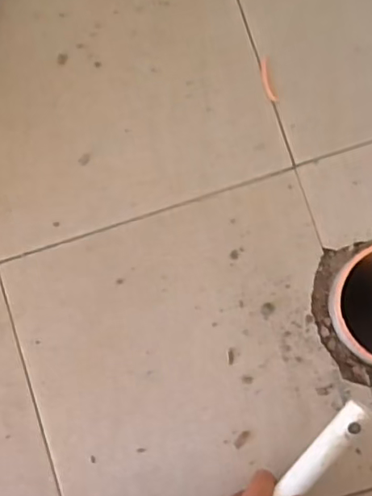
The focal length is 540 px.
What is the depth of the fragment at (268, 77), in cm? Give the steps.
Edges: (263, 58), (275, 103)
Actual size ≈ 4.5 cm
Size in pixels = √((275 − 263)² + (103 − 58)²) = 47 px
Depth = focal length × actual size / size in pixels = 540 × 4.5 / 47 = 51.7 cm
